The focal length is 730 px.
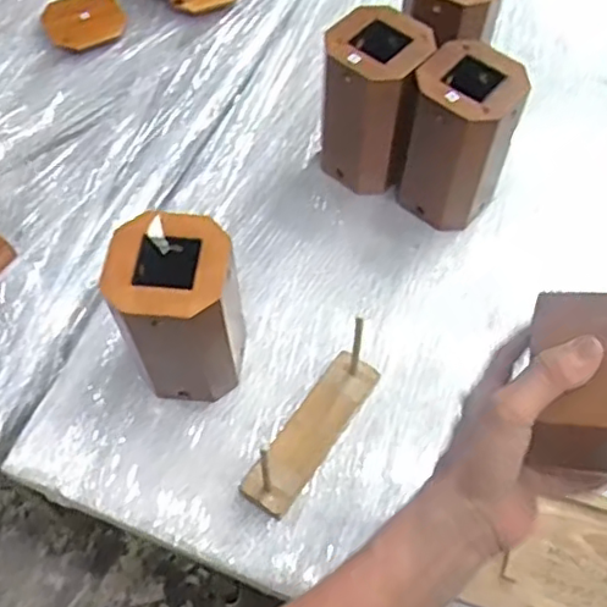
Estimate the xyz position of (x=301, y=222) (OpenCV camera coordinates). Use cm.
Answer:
(-0.3, -9.2, 83.8)

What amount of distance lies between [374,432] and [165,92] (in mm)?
515

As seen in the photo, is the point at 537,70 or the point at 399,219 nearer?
the point at 399,219

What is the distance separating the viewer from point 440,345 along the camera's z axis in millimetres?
760

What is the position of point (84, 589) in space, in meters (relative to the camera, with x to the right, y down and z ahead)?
(-0.410, 0.537, 1.374)

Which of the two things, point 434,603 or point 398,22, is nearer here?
point 434,603

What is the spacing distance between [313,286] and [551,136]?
472mm

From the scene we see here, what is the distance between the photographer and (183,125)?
89.9 centimetres

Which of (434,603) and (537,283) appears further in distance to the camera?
(537,283)

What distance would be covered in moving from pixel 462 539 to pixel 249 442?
353mm

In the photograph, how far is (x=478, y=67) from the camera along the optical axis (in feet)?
2.380

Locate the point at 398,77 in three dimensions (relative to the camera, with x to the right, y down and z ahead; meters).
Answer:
(0.093, -0.219, 0.715)

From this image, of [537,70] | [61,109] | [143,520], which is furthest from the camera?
[537,70]

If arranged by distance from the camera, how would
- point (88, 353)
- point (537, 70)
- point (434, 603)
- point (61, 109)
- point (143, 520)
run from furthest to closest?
1. point (537, 70)
2. point (61, 109)
3. point (88, 353)
4. point (143, 520)
5. point (434, 603)

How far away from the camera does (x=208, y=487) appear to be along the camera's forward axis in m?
0.682

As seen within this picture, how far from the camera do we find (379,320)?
0.755 meters

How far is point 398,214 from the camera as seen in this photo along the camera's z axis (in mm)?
843

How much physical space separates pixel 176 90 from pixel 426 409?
51.3 cm

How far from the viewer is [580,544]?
64.1 centimetres

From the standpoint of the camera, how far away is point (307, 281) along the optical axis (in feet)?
2.590

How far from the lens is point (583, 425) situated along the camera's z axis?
371mm

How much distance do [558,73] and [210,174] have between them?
0.492 m

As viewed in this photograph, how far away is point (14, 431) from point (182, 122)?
41.6 centimetres
